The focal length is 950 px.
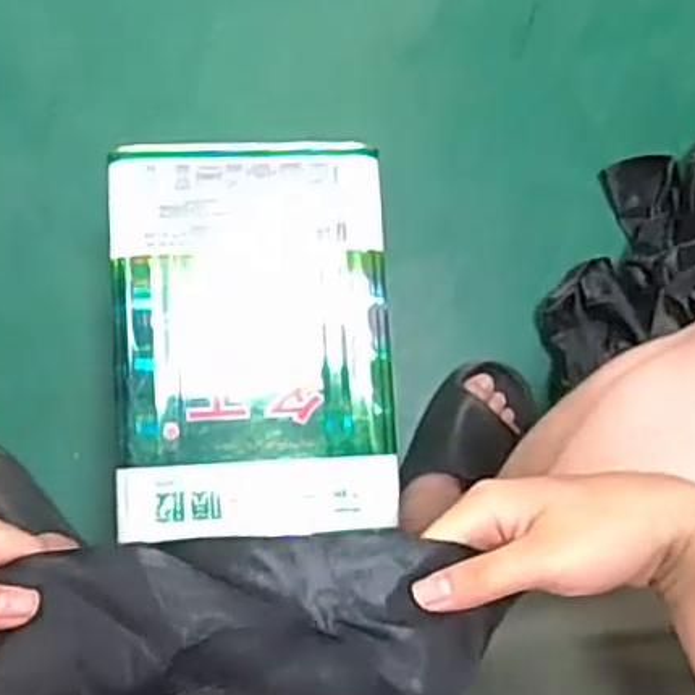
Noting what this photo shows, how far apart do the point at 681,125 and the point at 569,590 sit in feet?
2.682

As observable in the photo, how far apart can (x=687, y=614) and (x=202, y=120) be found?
0.747 meters

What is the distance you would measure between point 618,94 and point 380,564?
2.609ft

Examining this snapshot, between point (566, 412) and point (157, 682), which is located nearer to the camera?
point (157, 682)

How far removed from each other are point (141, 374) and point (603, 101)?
61.9cm

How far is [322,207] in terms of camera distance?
2.605ft

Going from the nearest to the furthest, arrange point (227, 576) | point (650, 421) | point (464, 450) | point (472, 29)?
1. point (227, 576)
2. point (650, 421)
3. point (464, 450)
4. point (472, 29)

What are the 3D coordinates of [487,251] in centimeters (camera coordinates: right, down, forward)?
(15.0, -10.3, 103.4)

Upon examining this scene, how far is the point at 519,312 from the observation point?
102.8 centimetres

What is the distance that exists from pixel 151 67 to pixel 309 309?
40.0 cm

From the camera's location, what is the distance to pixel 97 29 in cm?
102.0

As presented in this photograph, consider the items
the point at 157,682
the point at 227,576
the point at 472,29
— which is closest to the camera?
the point at 157,682

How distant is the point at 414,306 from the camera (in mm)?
1023

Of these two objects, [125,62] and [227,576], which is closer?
[227,576]

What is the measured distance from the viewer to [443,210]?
1034 mm

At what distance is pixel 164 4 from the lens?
1.033 metres

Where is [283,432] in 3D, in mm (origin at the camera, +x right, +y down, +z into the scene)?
(-52, 70, 776)

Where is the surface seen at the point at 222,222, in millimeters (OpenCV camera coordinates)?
(-104, -104, 788)

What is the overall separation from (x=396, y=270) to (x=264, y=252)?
0.884ft

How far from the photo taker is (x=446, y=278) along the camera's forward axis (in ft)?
3.365

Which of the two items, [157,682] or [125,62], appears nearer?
[157,682]

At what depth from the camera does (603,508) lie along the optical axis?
425 millimetres

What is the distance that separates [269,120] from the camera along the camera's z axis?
1025mm
